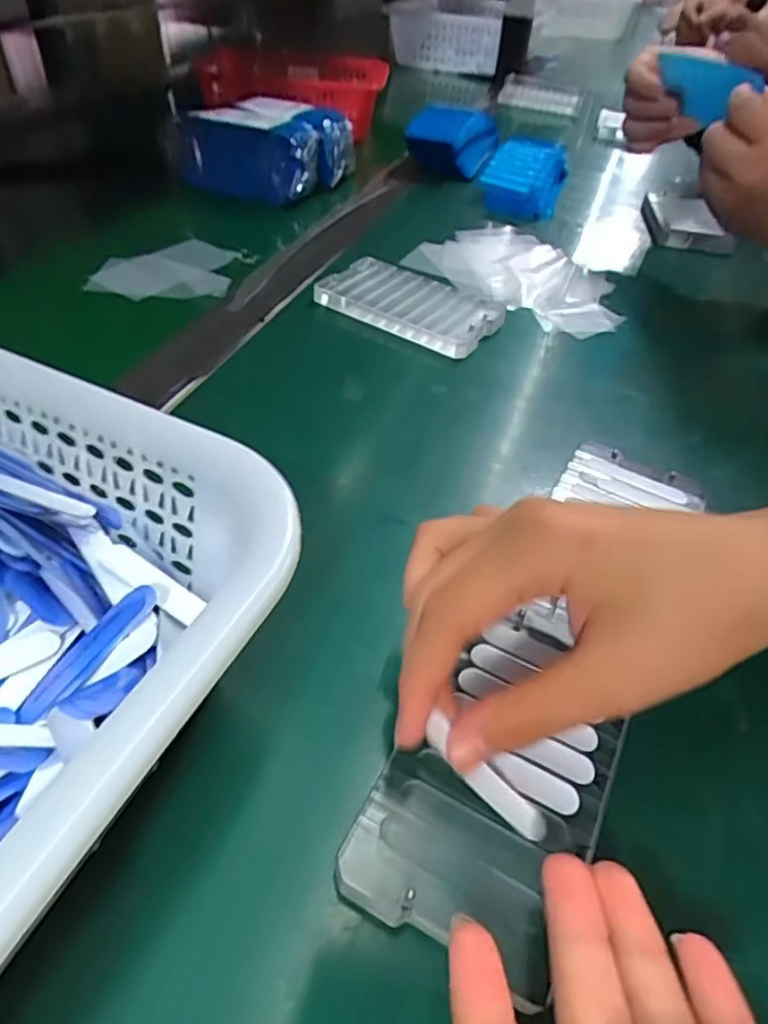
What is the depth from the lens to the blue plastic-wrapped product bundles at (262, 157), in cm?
61.3
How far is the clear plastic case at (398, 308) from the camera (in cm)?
44.8
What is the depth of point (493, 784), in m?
0.196
